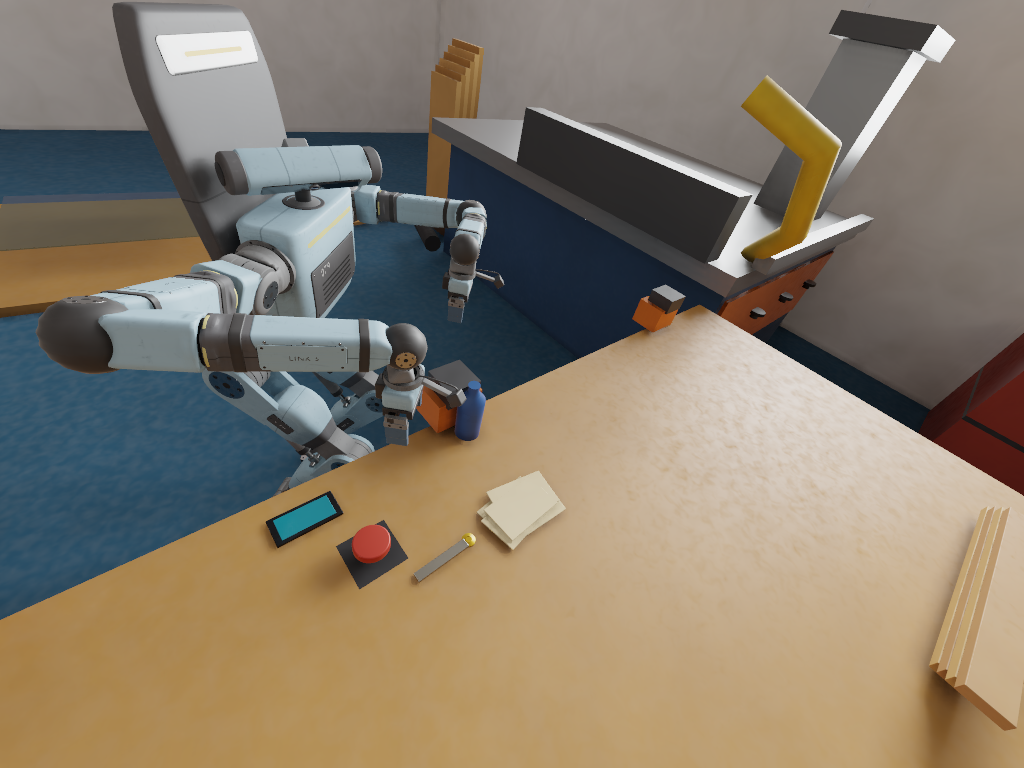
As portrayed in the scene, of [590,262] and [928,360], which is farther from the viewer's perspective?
[928,360]

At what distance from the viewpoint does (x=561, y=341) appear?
10.104ft

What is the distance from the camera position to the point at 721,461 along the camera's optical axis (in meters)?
1.285

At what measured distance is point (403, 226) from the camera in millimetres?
4090

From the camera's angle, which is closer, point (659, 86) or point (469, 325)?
point (469, 325)

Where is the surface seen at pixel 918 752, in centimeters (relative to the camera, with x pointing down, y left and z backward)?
(70.3, -77.5, -80.5)

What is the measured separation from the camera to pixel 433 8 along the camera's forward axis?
5807mm

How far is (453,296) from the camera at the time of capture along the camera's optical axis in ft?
3.644

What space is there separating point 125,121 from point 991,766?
23.949 ft

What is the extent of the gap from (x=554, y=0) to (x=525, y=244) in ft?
11.578

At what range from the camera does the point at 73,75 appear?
4.170m

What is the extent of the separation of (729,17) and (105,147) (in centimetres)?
592.4

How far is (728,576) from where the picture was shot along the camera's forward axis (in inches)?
39.60

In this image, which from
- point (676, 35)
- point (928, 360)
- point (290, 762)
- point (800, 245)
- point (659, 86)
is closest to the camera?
point (290, 762)

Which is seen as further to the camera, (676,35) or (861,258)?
(676,35)

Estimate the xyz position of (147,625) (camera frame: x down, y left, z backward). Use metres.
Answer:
(0.422, 0.637, -0.737)

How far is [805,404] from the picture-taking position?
62.46 inches

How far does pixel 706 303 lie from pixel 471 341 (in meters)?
1.495

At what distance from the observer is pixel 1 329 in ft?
7.442

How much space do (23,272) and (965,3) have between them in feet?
19.533

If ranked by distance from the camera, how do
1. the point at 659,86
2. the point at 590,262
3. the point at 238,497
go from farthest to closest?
1. the point at 659,86
2. the point at 590,262
3. the point at 238,497

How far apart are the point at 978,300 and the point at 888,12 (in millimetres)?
2047

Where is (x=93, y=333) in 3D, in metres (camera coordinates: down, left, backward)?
(-0.063, 0.521, -0.526)
